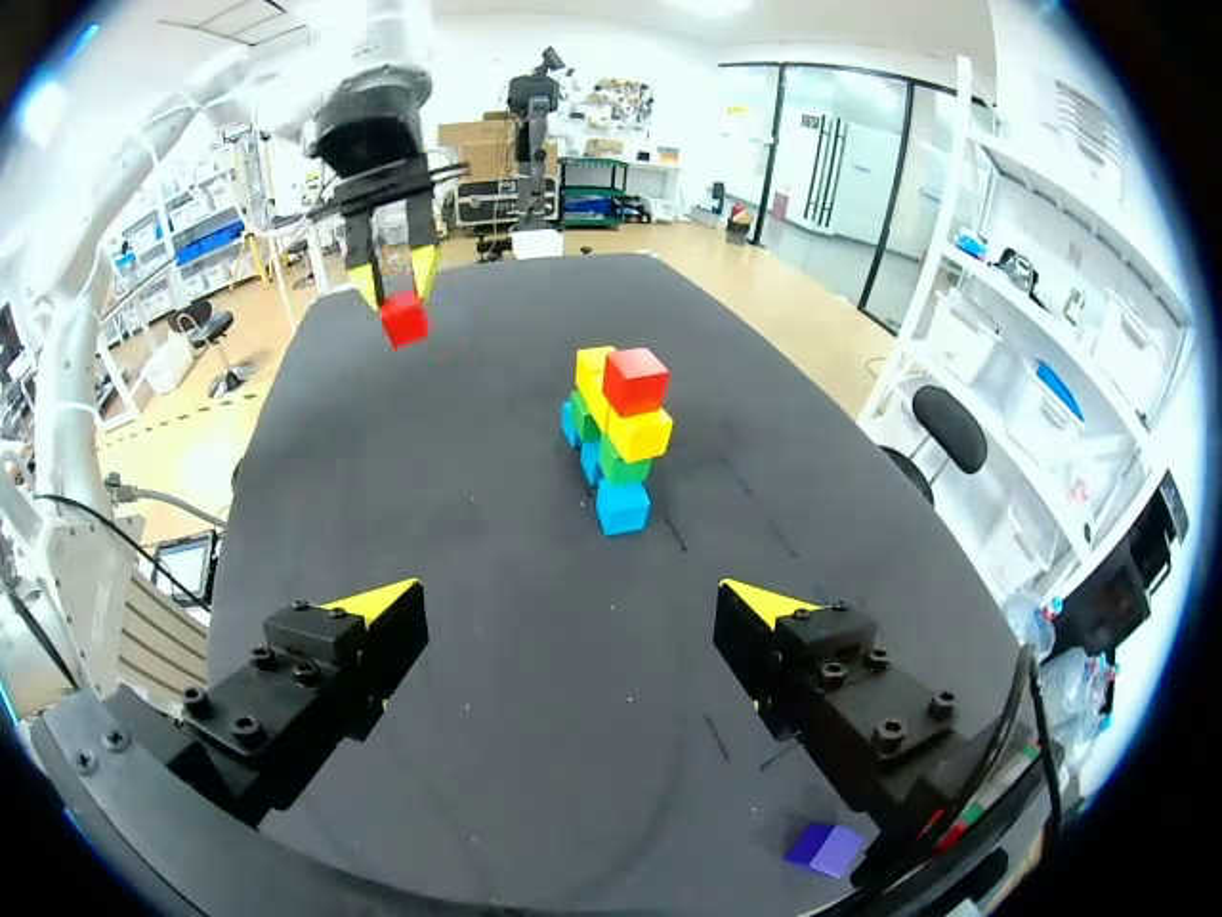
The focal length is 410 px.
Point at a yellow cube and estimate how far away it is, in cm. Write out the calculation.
Position in the image: (638, 438)
Edges: (606, 434), (668, 436)
Span in pixels = sqrt((668 - 606)**2 + (436 - 434)**2) = 62 px
Real span ~ 4.1 cm
Distance from the camera = focal length * real span / span in pixels = 410 * 4.1 / 62 = 27.1 cm
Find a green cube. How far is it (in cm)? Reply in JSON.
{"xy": [617, 472], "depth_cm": 27.6}
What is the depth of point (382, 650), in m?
0.07
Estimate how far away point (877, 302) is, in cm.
288.4
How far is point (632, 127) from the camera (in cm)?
335.8
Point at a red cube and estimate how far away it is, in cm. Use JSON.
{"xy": [634, 381], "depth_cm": 23.3}
